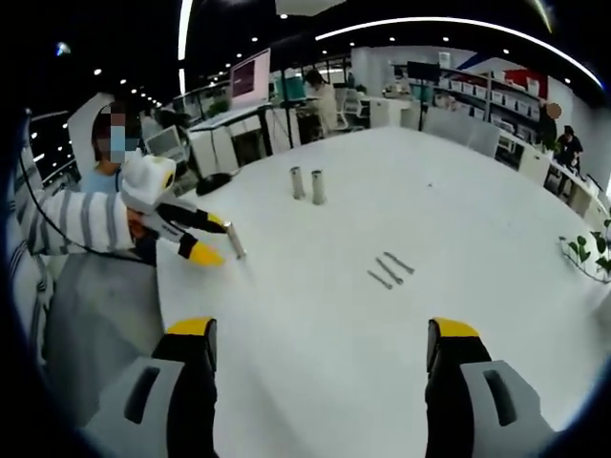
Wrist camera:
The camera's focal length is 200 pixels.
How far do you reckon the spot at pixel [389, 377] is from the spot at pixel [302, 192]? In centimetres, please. 35.6 centimetres
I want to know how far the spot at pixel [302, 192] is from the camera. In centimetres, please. 40.8 centimetres
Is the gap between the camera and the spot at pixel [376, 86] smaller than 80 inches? no
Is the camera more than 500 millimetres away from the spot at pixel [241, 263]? no
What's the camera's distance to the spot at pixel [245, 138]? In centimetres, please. 205.0 centimetres
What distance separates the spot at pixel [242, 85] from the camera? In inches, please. 27.2 inches
